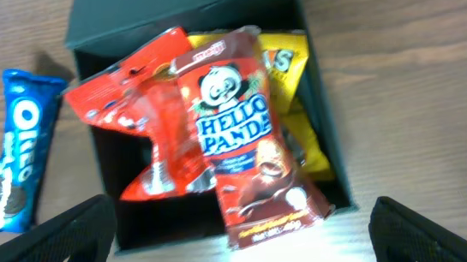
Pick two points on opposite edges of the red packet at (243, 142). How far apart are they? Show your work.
True size ≈ 13.4 cm
Edges: (200, 47), (285, 232)
Apparent size = √((285 − 200)² + (232 − 47)²) = 204 px
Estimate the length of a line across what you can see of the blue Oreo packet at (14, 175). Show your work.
True size ≈ 16.6 cm
Edges: (4, 230), (35, 76)
Apparent size = √((35 − 4)² + (230 − 76)²) = 157 px
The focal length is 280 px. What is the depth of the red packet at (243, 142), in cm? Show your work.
Distance from the camera = focal length × true size / apparent size = 280 × 13.4 / 204 = 18.4 cm
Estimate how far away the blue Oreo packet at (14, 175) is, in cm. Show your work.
Distance from the camera = focal length × true size / apparent size = 280 × 16.6 / 157 = 29.6 cm
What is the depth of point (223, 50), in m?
0.190
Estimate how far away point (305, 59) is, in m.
0.229
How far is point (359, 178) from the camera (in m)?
0.277
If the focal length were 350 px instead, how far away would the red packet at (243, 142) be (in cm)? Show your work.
Distance from the camera = focal length × true size / apparent size = 350 × 13.4 / 204 = 23.0 cm
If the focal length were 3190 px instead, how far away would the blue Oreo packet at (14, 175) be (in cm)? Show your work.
Distance from the camera = focal length × true size / apparent size = 3190 × 16.6 / 157 = 337.3 cm
